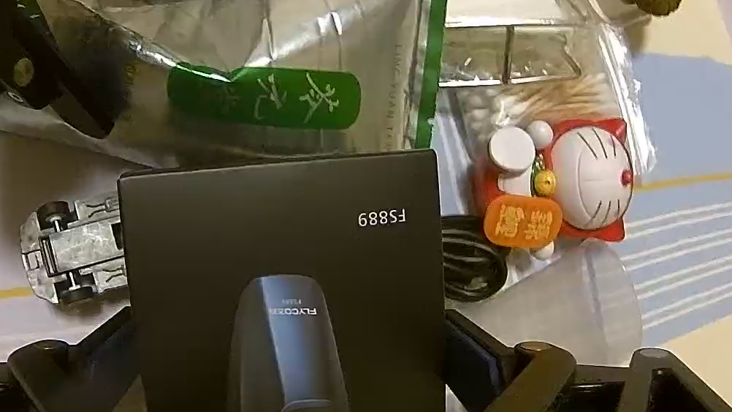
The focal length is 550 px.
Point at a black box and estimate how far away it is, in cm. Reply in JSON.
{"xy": [286, 260], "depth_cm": 10.0}
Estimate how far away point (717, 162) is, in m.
0.223
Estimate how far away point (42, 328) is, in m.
0.155
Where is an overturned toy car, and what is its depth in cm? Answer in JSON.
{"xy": [74, 245], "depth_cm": 15.1}
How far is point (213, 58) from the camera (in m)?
0.139
